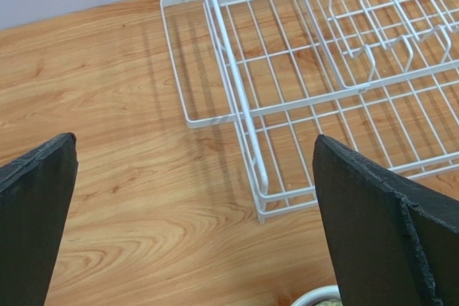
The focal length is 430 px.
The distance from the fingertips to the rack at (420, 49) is 44.5 cm.
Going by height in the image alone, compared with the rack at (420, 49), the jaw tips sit lower.
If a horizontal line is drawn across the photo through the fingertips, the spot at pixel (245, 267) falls below it.
